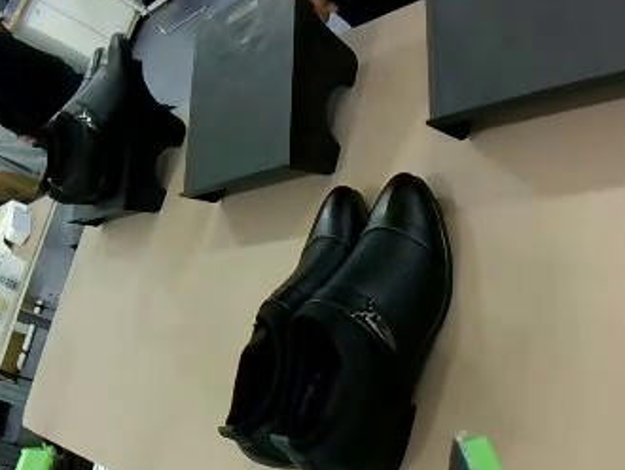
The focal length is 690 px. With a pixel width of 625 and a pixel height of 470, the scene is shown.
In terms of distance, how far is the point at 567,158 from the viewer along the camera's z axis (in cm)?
51.8

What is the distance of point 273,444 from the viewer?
52.4 centimetres

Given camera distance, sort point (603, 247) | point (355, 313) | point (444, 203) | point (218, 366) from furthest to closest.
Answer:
point (218, 366), point (444, 203), point (355, 313), point (603, 247)

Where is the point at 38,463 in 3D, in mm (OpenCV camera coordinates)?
(-57, 48, 132)

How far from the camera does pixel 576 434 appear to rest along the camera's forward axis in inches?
16.58

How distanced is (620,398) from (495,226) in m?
0.185

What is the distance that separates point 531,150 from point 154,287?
588 millimetres

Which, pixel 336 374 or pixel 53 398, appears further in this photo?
pixel 53 398

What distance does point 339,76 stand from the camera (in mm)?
770

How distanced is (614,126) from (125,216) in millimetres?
838

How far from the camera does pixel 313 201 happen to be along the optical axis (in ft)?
2.458

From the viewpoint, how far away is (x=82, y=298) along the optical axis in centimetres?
113.4

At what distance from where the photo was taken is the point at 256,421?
52.0cm

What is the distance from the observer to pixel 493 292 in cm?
52.3

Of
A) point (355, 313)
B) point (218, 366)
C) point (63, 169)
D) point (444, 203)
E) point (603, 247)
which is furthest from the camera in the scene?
point (63, 169)

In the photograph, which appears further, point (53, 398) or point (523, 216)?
point (53, 398)

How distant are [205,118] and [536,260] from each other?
478 mm

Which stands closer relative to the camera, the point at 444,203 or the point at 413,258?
the point at 413,258

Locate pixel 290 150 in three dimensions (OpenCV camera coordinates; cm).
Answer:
(-2.1, -8.7, 70.1)

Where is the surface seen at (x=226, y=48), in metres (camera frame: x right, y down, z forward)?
(-0.103, -0.232, 0.825)

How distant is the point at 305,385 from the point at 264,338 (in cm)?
7.9

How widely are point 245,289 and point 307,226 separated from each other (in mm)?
107

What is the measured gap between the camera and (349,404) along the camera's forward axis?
1.589ft
